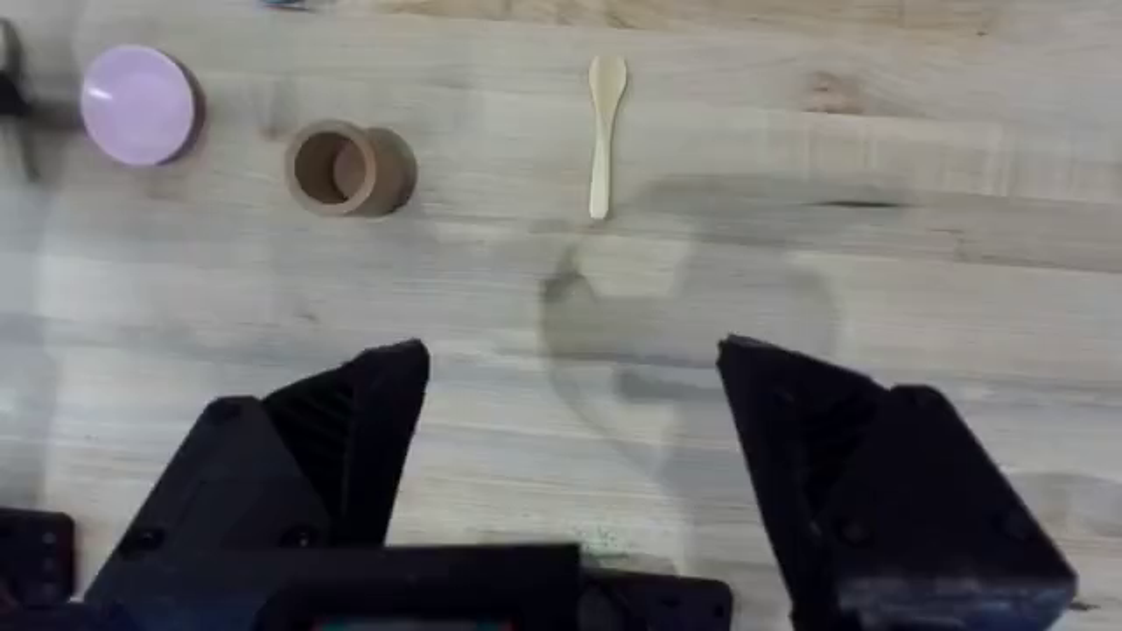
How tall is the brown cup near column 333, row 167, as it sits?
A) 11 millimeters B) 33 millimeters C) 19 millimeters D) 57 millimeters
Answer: D)
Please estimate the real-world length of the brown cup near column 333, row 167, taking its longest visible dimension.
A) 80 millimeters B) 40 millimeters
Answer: A)
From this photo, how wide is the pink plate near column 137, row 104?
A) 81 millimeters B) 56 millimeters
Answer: A)
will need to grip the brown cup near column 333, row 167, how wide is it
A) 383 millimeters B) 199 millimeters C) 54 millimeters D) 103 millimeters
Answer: C)
